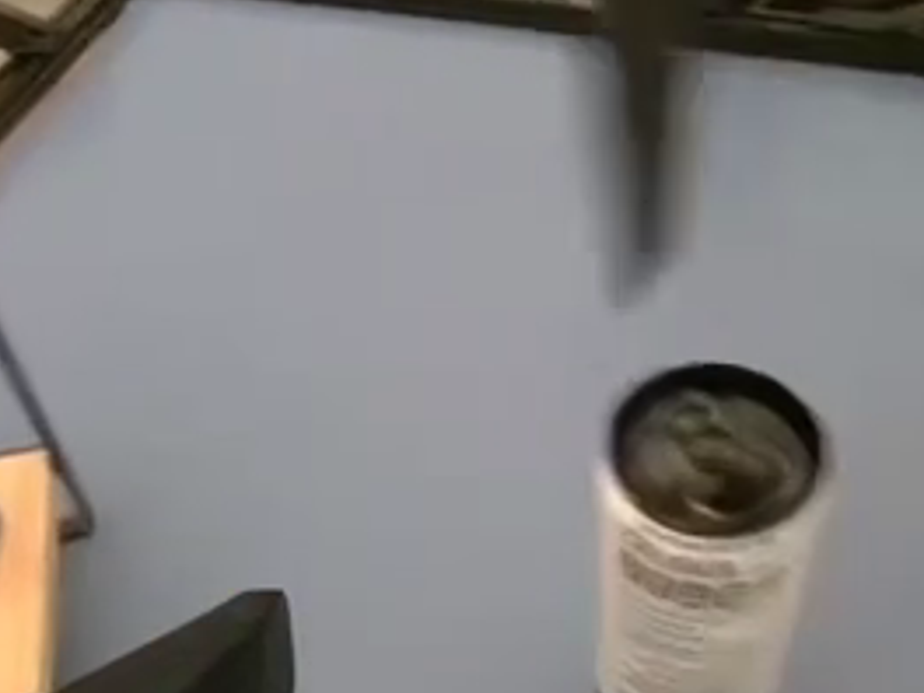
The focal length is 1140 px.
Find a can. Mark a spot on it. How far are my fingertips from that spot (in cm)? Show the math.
Where the fingertips would meet: at (650, 644), depth ≈ 11.0 cm
Can: at (719, 456), depth ≈ 27.6 cm
Forward = object depth - fingertip depth = 27.6 - 11.0 = 16.6 cm
Right of the fingertips ≈ 3.2 cm
Down from the fingertips ≈ -1.7 cm
Straight-line distance = sqrt(forward^2 + right^2 + down^2) = sqrt(16.6^2 + 3.2^2 + (-1.7)^2) = 17.0 cm
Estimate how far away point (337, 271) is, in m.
0.567
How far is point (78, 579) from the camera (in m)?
0.456
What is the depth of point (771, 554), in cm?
27.4
